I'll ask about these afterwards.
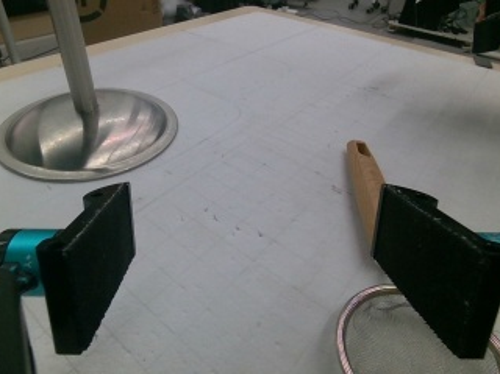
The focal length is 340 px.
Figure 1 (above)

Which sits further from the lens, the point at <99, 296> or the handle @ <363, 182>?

the handle @ <363, 182>

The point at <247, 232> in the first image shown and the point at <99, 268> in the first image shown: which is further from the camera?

the point at <247, 232> in the first image shown

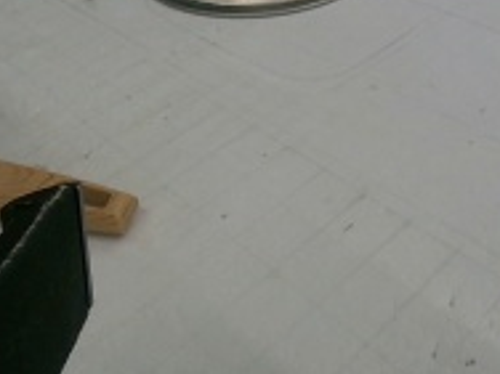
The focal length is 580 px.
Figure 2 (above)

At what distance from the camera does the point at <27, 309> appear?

7.7 cm

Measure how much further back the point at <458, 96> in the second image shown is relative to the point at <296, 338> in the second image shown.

7.8 cm

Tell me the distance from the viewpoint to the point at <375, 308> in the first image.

18.0 cm

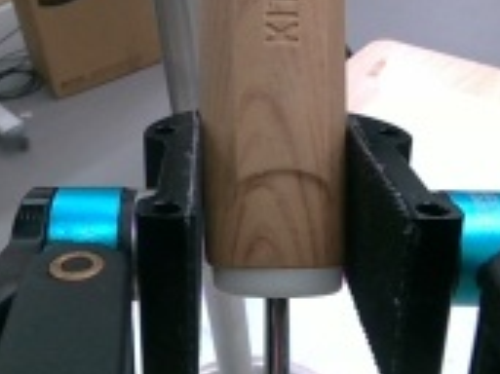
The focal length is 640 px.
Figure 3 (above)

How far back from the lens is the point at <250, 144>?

9.8 cm

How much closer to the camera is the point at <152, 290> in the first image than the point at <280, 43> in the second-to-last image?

12.0 cm

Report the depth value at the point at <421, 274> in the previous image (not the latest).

18.7 cm

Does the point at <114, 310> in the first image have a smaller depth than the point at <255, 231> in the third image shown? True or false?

false

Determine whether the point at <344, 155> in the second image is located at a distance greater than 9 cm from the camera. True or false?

true

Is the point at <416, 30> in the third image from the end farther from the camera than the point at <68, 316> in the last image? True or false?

true

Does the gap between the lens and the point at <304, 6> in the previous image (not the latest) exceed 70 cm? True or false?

false

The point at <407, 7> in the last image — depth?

231.1 cm

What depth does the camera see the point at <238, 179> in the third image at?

10.0 cm

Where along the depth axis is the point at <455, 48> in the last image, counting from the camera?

205.9 cm

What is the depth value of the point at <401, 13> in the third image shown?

228.9 cm

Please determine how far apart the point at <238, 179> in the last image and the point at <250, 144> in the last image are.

0.6 cm

